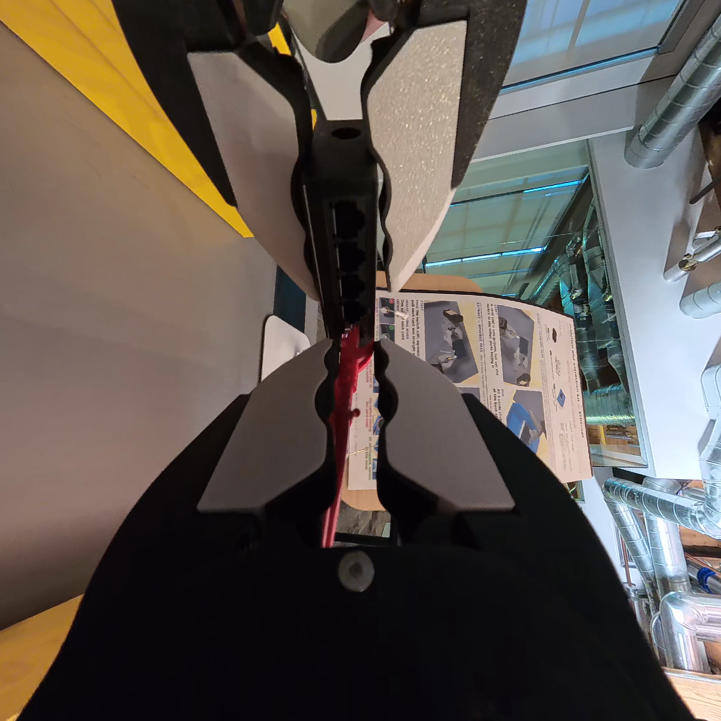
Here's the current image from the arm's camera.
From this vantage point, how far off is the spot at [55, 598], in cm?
21.2 cm

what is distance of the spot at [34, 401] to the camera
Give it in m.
0.207 m

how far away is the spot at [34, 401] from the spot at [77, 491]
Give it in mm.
75 mm

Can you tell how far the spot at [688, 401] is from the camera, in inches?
86.5 in

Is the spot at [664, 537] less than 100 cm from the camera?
No

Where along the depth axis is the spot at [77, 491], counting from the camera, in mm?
229 mm

